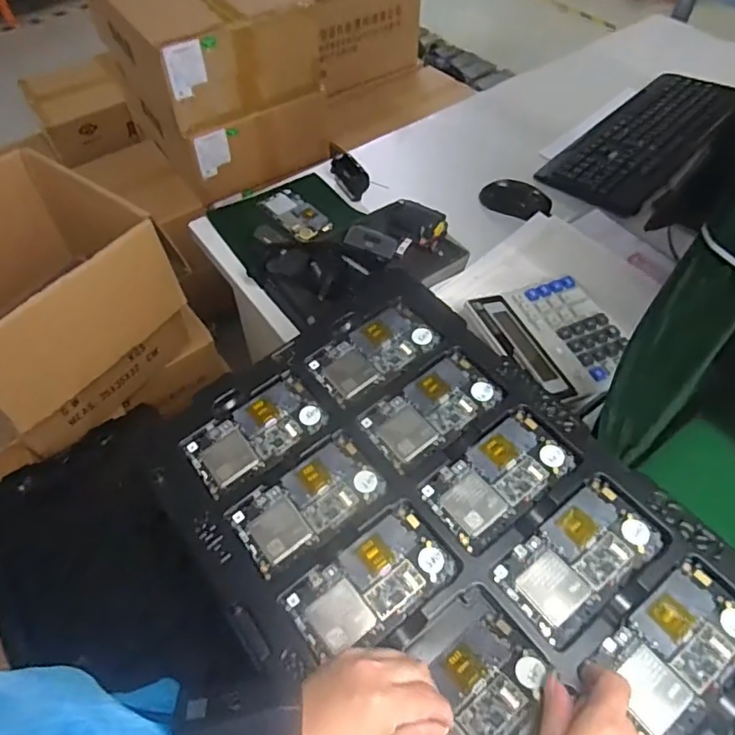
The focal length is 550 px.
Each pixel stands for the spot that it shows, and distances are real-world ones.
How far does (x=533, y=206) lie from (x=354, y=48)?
1.067 m

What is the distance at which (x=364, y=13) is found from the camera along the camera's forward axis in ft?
5.143

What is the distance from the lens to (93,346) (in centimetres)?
85.7

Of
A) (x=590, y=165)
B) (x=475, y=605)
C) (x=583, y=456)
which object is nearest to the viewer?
(x=475, y=605)

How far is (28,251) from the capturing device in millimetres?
1069

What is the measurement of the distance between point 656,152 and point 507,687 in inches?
33.19

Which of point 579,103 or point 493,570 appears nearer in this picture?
point 493,570

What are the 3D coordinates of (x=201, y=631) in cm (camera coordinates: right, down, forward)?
(-23.4, 37.0, 76.1)

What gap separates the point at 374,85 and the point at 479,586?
65.02 inches

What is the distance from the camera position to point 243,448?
49.4 cm

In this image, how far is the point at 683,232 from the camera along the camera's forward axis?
0.714 m

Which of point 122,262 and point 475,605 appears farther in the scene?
point 122,262

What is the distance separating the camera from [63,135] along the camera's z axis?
4.988 feet

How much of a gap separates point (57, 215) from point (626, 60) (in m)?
1.225

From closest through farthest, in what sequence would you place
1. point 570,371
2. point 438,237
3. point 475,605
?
1. point 475,605
2. point 570,371
3. point 438,237

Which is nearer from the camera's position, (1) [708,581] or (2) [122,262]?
(1) [708,581]

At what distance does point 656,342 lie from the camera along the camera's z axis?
0.435m

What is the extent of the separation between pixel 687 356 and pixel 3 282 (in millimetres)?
1176

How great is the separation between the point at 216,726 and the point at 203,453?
0.785ft

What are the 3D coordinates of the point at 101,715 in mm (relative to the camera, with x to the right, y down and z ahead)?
(-142, 186, 288)

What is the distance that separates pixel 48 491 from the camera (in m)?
0.862

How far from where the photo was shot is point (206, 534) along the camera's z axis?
17.70 inches

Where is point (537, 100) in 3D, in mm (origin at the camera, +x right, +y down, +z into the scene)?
(321, -507, 1046)
